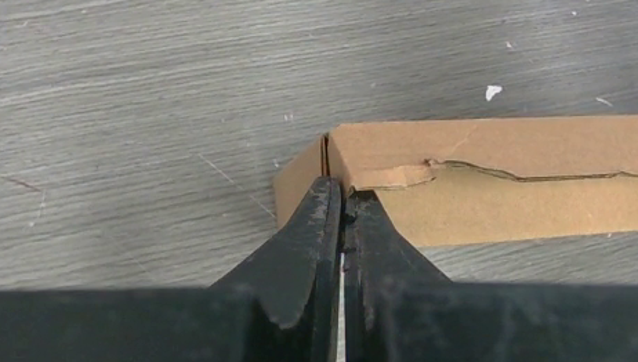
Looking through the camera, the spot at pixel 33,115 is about 0.265 meters away.
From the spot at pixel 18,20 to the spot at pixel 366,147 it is 0.200 meters.
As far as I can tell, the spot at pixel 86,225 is 0.266 meters from the camera.
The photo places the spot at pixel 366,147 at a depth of 0.145 meters.
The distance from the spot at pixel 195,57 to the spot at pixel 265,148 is 0.054 meters.
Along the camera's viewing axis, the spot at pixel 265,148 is 0.280 meters out.
